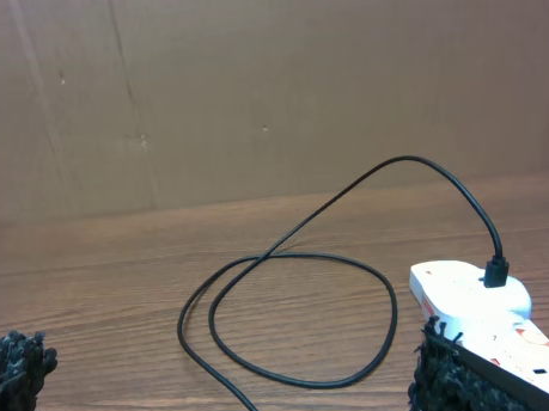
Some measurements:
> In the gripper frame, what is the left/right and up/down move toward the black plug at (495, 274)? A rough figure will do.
Right 19 cm; down 9 cm
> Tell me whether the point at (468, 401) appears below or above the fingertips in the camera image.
Below
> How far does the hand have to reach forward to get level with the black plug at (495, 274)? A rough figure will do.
Around 17 cm
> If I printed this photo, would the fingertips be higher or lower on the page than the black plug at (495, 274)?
Lower
